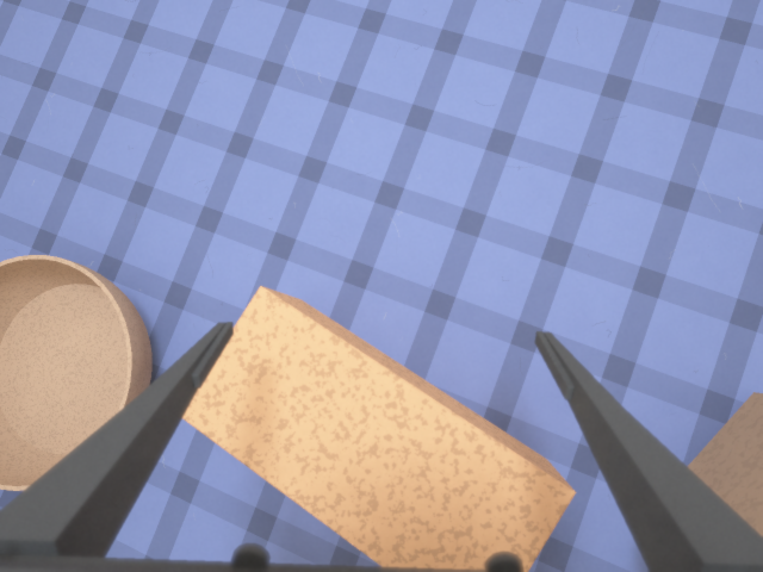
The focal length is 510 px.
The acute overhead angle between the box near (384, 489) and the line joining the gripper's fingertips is 31 deg.
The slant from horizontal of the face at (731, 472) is 90 deg.
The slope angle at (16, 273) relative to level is 79 deg.
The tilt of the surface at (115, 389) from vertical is 90 deg.
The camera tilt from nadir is 11 deg.
